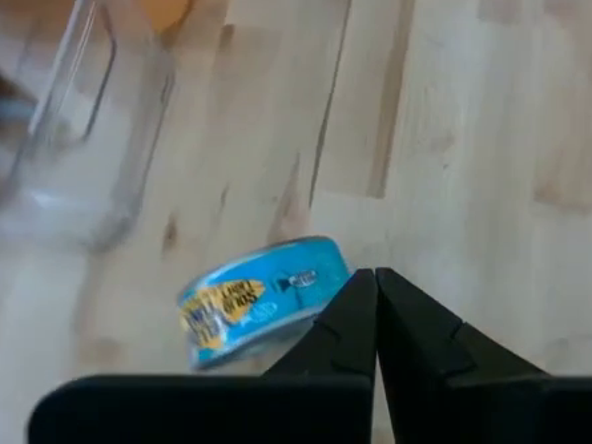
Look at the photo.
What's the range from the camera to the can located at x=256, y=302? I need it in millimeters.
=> About 171 mm.
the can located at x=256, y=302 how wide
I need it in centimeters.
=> Probably around 3 cm.
